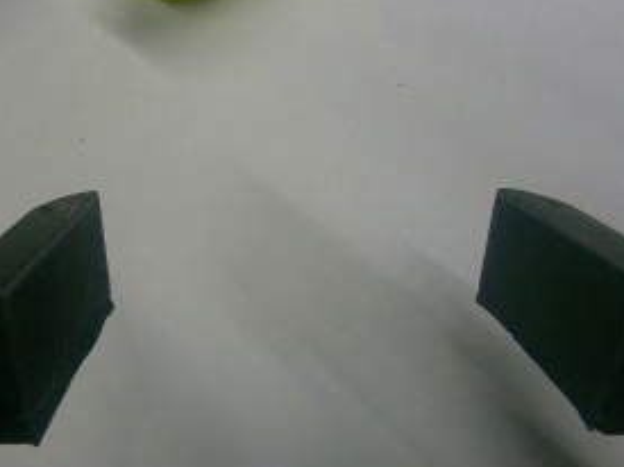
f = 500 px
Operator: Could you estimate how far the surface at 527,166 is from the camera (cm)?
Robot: 13.4cm
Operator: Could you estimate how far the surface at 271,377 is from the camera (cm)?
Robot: 12.3cm
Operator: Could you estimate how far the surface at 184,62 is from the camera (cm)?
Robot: 17.7cm
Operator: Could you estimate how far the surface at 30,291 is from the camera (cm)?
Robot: 6.8cm
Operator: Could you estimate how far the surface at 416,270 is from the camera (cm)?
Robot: 12.8cm
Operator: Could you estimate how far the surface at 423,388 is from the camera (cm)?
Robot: 11.6cm
